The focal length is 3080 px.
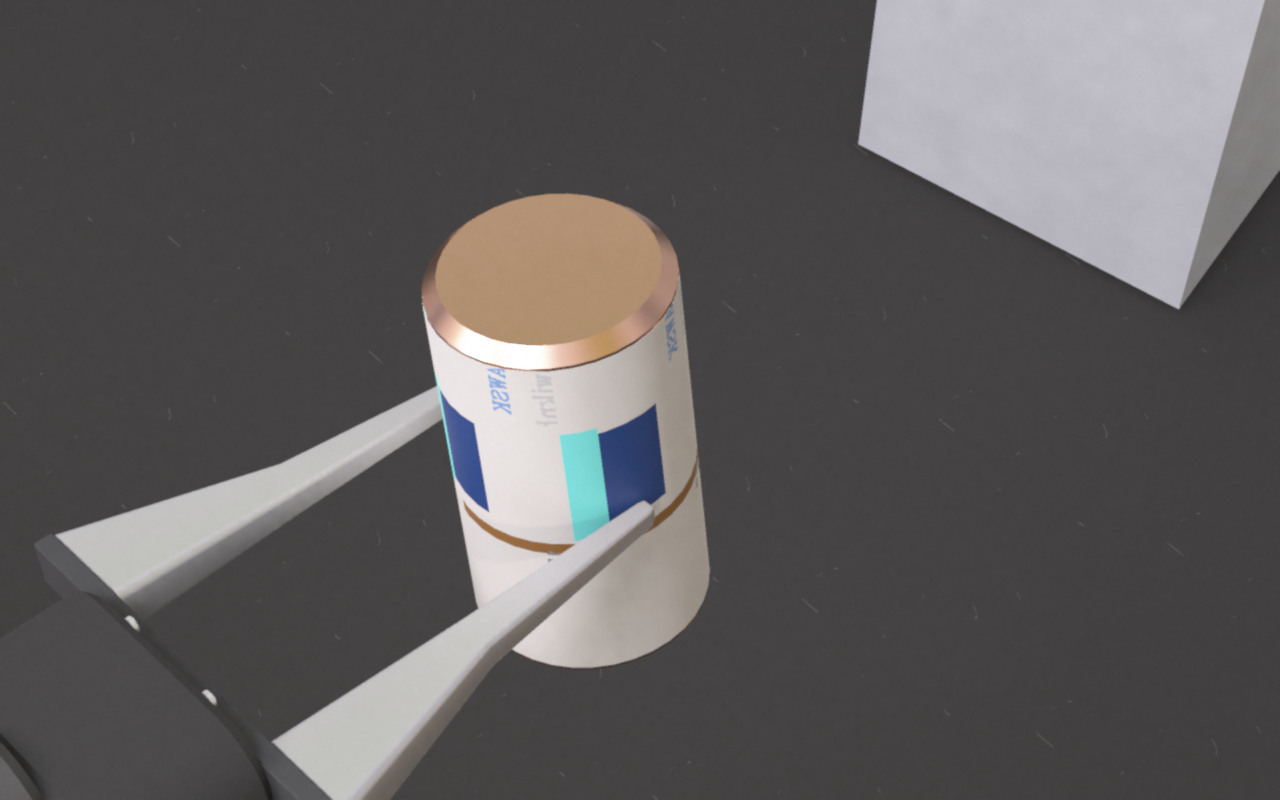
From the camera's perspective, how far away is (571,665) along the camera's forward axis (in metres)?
0.842

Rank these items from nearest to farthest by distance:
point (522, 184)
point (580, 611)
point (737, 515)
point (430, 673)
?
point (430, 673) < point (580, 611) < point (737, 515) < point (522, 184)

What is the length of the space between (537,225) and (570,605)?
4.10 inches

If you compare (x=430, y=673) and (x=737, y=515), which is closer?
(x=430, y=673)

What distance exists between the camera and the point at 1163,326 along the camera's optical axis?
1.942 meters

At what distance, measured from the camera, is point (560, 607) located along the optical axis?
0.826m

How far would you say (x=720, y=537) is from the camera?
1.840 metres

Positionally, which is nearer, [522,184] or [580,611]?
[580,611]

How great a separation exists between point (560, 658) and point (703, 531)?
5.2cm

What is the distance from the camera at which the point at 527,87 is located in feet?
6.708

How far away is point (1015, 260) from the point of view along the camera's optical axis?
1970 mm

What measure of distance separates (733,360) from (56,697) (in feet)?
3.890

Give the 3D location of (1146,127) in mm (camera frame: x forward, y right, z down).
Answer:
(1846, 303, -163)

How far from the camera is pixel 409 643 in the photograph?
1790 millimetres

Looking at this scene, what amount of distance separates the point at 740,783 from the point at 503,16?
60.3 cm

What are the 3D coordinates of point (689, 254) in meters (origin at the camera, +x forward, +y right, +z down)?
(1.966, 0.032, -0.093)

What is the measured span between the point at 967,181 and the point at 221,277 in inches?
18.88

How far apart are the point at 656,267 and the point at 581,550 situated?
75mm

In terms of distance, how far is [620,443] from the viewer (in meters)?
0.788

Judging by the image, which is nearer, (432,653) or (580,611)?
(432,653)

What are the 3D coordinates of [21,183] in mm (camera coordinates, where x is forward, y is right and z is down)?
(1984, -398, -139)

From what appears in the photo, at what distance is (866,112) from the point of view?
1991 mm

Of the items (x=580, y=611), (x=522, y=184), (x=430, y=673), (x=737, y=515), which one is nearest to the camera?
(x=430, y=673)
